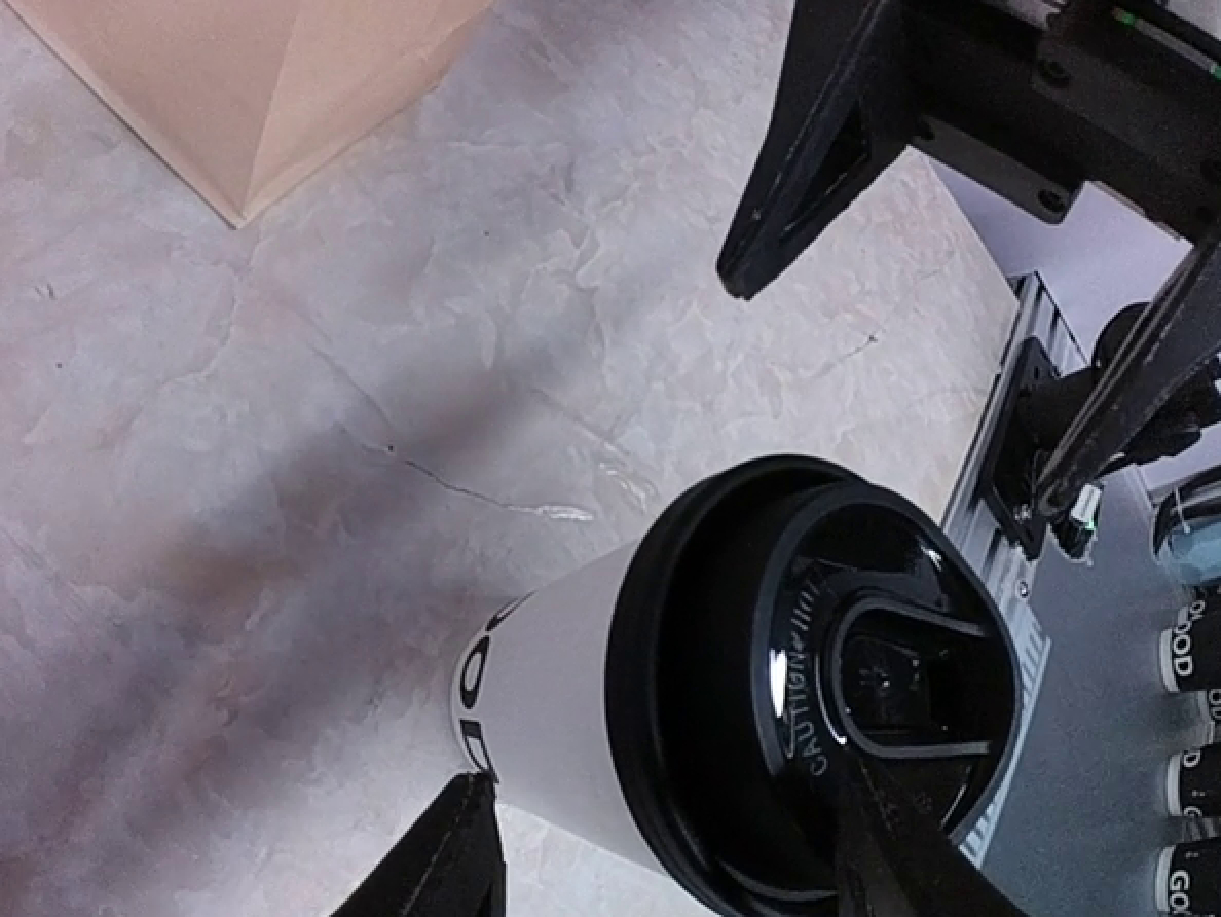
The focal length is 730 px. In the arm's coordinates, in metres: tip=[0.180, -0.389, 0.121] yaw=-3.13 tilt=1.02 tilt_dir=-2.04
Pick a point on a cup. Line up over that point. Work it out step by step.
Cup: pixel (673, 702)
Where the gripper would land: (668, 805)
Offset right in the image ≈ 0.000 m
Offset up in the image ≈ 0.015 m
Image right, in the arm's axes = (cos(yaw), sin(yaw)) = (cos(-3.13), sin(-3.13)) = (-1.000, -0.012)
Image up, in the arm's axes = (-sin(yaw), cos(yaw)) = (0.012, -1.000)
Move = offset right × image right + offset up × image up = 0.000 × (-1.000, -0.012) + 0.015 × (0.012, -1.000) = (0.000, -0.015) m
New position = tip + move = (0.180, -0.389) + (0.000, -0.015) = (0.180, -0.404) m
Length of the move = √(0.000² + (-0.015)²) = 0.015 m
Lined up before moving (within 0.02 m)? 0.015 < 0.02, so yes
